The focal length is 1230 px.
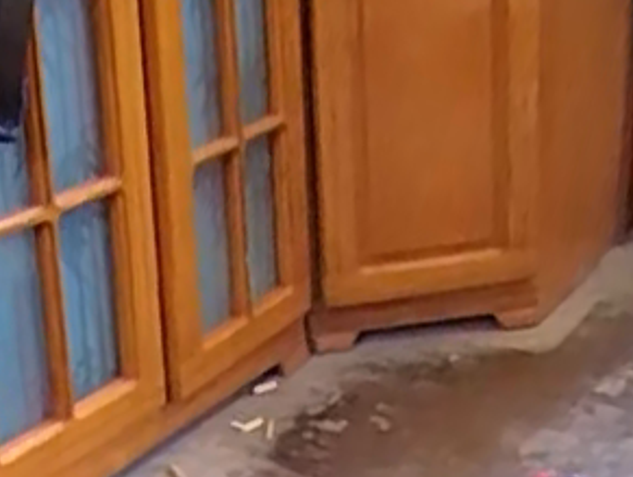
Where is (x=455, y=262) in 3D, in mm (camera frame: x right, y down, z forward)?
(195, 34, 1753)

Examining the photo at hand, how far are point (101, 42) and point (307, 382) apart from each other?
0.596 meters

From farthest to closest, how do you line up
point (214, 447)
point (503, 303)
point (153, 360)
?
1. point (503, 303)
2. point (214, 447)
3. point (153, 360)

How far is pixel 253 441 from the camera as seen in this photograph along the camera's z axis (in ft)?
4.948

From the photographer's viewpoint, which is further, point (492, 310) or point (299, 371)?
point (492, 310)

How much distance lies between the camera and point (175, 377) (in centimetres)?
140.3

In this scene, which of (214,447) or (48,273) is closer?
(48,273)

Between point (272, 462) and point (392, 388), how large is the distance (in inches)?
9.61

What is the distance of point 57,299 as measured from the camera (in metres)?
1.242

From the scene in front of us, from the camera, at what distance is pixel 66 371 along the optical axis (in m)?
1.267

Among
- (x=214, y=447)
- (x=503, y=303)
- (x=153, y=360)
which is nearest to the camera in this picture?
(x=153, y=360)

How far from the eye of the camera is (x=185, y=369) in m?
1.422

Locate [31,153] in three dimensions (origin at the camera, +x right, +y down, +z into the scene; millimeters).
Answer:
(-273, -81, 1158)

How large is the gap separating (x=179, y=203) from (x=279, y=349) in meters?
0.352

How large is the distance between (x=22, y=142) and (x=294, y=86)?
440 millimetres

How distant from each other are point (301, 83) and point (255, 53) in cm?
8.9

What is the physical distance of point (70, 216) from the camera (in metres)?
1.258

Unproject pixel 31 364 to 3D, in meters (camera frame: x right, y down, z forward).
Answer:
(-0.296, 0.131, 1.258)

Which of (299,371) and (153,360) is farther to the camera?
(299,371)

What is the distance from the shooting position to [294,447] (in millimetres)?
1514

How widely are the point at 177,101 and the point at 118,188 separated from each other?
0.414 ft

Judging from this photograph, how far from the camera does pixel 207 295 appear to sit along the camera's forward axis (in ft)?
4.697

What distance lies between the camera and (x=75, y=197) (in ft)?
4.164
